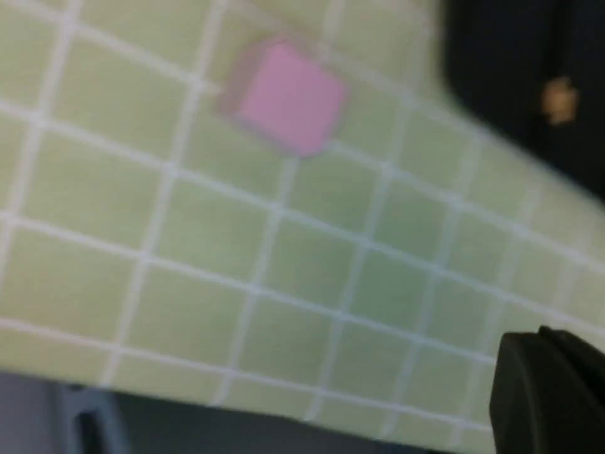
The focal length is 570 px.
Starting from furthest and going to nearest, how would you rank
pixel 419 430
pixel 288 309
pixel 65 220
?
pixel 419 430, pixel 288 309, pixel 65 220

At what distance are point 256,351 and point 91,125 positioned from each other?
4.93 inches

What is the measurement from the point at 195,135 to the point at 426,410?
207 millimetres

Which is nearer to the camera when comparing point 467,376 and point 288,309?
point 288,309

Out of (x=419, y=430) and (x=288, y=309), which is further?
(x=419, y=430)

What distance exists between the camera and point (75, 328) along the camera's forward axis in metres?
0.232

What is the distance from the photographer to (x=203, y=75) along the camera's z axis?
0.797ft

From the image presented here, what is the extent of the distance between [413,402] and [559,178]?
167mm

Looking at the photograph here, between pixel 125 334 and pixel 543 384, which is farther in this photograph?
pixel 125 334

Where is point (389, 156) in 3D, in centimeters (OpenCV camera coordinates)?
(4.5, -3.6, 29.2)

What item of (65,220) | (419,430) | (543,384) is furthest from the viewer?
(419,430)

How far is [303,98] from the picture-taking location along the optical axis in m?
0.234

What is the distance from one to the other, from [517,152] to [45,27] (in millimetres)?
255

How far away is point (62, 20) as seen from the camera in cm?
21.6

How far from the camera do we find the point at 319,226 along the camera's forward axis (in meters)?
0.279

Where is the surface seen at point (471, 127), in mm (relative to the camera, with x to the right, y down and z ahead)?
(94, -56, 317)

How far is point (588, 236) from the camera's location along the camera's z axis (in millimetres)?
376

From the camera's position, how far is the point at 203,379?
0.262 metres

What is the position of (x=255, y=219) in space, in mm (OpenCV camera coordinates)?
(-22, -3, 262)

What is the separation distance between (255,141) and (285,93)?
3.4 centimetres

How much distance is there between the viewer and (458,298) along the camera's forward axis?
12.94 inches

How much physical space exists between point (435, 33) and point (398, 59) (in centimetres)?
2.8

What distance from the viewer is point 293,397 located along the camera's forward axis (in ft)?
0.941
